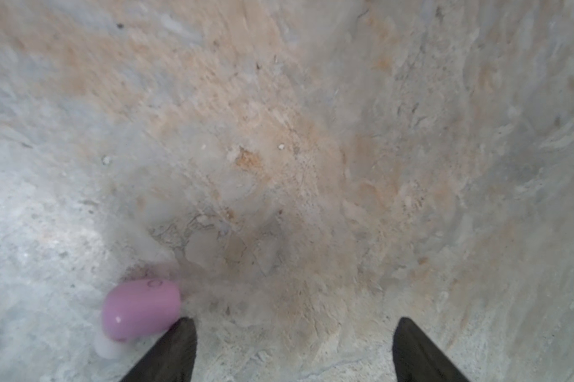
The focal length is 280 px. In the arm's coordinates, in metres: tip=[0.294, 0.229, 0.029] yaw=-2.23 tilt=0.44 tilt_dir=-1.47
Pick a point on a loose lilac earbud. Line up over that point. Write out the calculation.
Loose lilac earbud: at (141, 307)
Spot straight below the gripper: (278, 300)
Error right in the picture ~ -0.046 m
Error up in the picture ~ 0.014 m (measured parallel to the ground, though from here the point appears below the landing spot)
Picture right, in the arm's axes = (cos(yaw), sin(yaw)) = (cos(-2.23), sin(-2.23)) = (-0.612, -0.790)
Picture up, in the arm's axes = (-sin(yaw), cos(yaw)) = (0.790, -0.612)
Move = error right * picture right + error up * picture up = -0.046 * (-0.612, -0.790) + 0.014 * (0.790, -0.612) = (0.039, 0.028) m
New position = tip + move = (0.294, 0.229) + (0.039, 0.028) = (0.333, 0.257) m
Length of the move = sqrt(0.039**2 + 0.028**2) = 0.048 m
Already lined up (within 0.02 m)? 0.048 >= 0.02, so no
